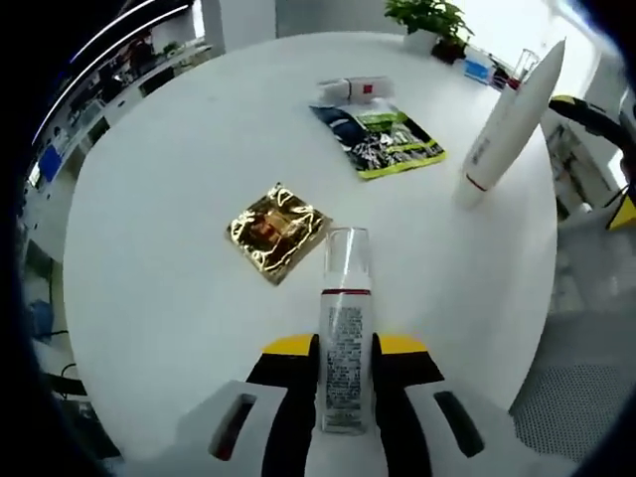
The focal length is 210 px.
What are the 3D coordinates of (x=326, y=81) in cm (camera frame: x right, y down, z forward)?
(-1.7, -22.7, 23.0)

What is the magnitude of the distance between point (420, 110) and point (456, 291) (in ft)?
0.88

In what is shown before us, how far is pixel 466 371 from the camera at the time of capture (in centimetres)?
11.5

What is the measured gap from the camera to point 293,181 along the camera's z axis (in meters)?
0.18

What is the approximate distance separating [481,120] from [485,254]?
0.31m

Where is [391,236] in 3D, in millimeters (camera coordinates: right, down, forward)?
(40, -7, 160)

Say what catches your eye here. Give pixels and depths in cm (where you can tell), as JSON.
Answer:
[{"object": "white tube", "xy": [507, 119]}, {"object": "round white table", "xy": [159, 249], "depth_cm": 14.1}, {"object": "potted plant", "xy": [428, 18]}, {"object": "gold foil sachet", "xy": [276, 230], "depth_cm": 15.5}, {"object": "dark green sachet", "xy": [383, 141], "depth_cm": 20.5}, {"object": "slim spray bottle", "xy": [344, 338], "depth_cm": 10.0}]

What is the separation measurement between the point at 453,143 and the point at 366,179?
0.506 ft

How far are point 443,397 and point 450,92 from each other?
0.53 metres

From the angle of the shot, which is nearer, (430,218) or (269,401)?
(269,401)

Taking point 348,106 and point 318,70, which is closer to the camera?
point 348,106

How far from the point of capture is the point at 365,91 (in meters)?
0.25

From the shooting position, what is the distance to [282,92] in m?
0.26

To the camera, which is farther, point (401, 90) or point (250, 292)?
point (401, 90)

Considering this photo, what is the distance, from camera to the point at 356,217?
16.5cm

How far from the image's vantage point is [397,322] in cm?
13.1

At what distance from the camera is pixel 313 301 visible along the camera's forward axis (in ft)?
0.44

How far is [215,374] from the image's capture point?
0.11 m
